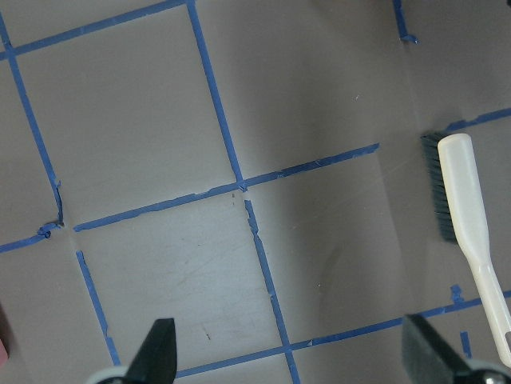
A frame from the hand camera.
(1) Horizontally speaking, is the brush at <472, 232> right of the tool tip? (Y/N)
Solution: Y.
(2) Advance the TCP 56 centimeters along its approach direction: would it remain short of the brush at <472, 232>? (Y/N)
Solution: N.
